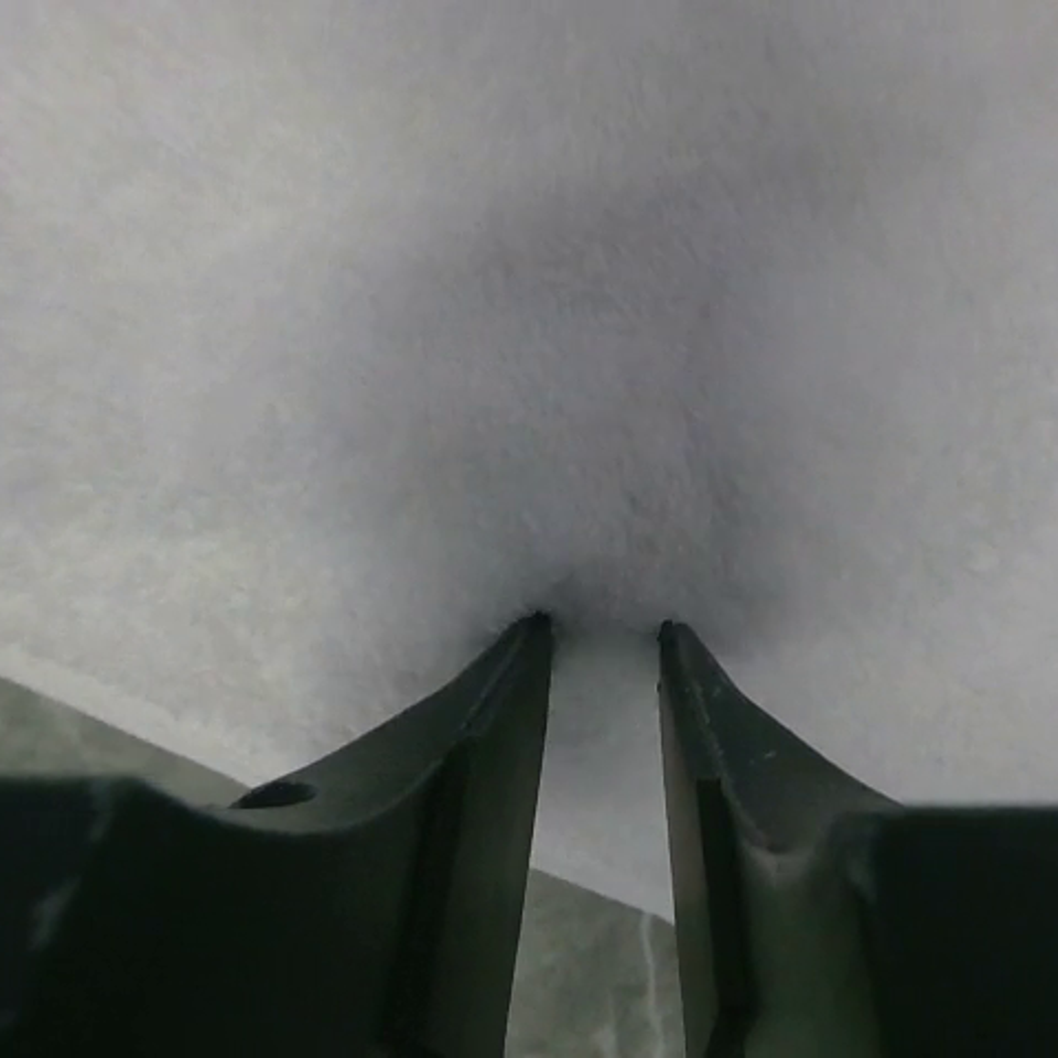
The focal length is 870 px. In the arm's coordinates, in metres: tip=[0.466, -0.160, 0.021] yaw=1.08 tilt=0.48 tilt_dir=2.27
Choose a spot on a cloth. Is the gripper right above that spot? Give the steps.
Cloth: at (887, 342)
Spot straight below the gripper: (598, 623)
Error right in the picture: about 0.047 m
Error up in the picture: about 0.049 m
Picture right, in the arm's axes = (cos(yaw), sin(yaw)) = (cos(1.08), sin(1.08)) = (0.471, 0.882)
Picture up, in the arm's axes = (-sin(yaw), cos(yaw)) = (-0.882, 0.471)
Move = error right * picture right + error up * picture up = 0.047 * (0.471, 0.882) + 0.049 * (-0.882, 0.471) = (-0.021, 0.065) m
Target = tip + move = (0.466, -0.160) + (-0.021, 0.065) = (0.445, -0.095) m
Length of the move = sqrt((-0.021)^2 + 0.065^2) = 0.068 m
Lined up (within 0.02 m)? 0.068 >= 0.02, so no
